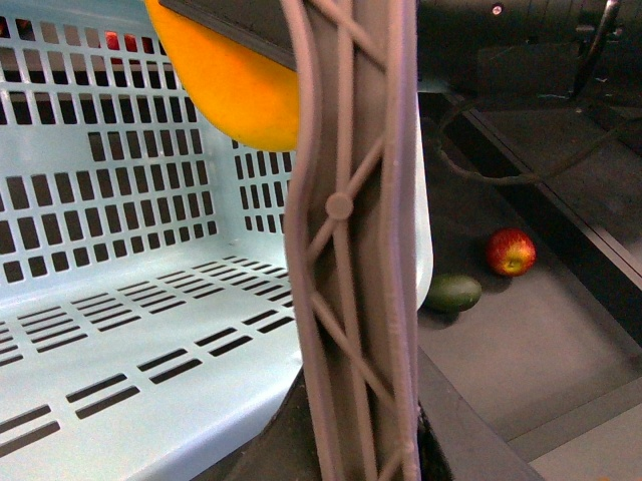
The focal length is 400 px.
Q1. Grasp planning: width of the red apple at pixel (511, 252)? In centimeters, please.
A1. 8.2cm.

Q2. i need the depth for the red apple at pixel (511, 252)
In centimeters, please.
A2. 67.9cm.

Q3. dist the red apple at pixel (511, 252) to the green fruit at pixel (453, 293)? In centimeters, please.
A3. 15.4cm.

